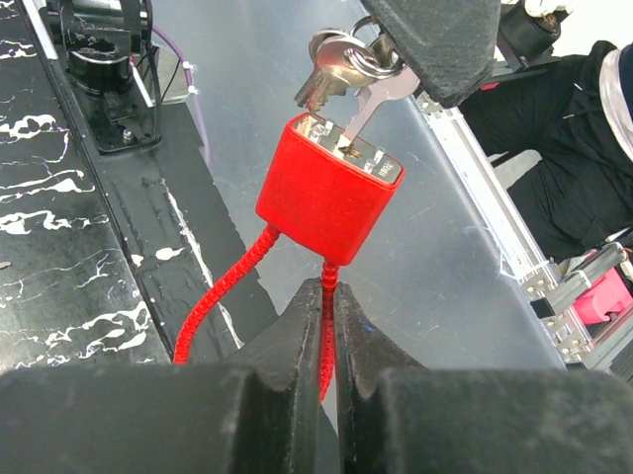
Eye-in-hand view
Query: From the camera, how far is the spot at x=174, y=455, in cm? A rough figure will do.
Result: 3 centimeters.
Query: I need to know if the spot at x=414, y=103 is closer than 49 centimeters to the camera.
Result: No.
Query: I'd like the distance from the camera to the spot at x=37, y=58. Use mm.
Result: 490 millimeters.
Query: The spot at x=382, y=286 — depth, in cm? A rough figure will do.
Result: 56 centimeters.
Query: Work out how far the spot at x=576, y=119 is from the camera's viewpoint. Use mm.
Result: 899 millimeters.
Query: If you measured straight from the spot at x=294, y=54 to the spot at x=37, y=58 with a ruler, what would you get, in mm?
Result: 330 millimeters.
